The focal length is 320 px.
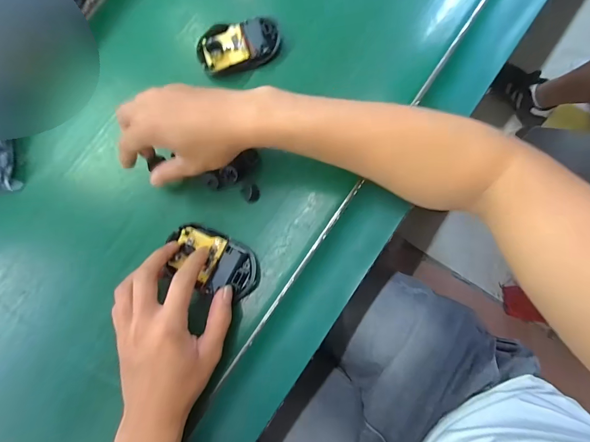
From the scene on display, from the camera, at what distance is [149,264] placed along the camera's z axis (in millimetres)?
282

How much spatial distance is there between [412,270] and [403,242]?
98 millimetres

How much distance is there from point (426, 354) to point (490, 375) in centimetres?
8.1

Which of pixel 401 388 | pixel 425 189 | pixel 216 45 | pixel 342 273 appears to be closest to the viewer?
pixel 425 189

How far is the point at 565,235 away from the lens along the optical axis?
0.622 feet

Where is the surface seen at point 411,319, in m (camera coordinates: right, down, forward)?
(0.172, 0.144, 0.464)

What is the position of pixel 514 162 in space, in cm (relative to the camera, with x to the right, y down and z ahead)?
(16.4, -4.4, 23.4)

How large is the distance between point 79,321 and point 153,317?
0.250 m

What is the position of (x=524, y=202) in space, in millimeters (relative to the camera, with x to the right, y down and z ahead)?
(159, -13, 217)

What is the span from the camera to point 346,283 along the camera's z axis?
0.303 m

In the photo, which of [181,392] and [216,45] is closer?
[181,392]

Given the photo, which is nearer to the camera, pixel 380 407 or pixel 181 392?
pixel 181 392

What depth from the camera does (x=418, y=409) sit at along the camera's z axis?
42.0 cm

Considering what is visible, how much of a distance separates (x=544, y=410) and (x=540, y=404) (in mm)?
13

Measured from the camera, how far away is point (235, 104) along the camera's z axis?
0.250 meters

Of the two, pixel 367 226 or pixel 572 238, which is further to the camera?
pixel 367 226

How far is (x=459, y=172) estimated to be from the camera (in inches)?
9.74

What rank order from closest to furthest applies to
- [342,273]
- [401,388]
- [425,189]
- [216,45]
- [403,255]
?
[425,189] < [342,273] < [216,45] < [401,388] < [403,255]

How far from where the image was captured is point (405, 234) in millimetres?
1052

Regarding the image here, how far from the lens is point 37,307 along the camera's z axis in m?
0.365

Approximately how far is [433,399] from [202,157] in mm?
417

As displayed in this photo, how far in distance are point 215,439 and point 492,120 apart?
122.8 centimetres

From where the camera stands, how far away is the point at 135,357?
0.256m
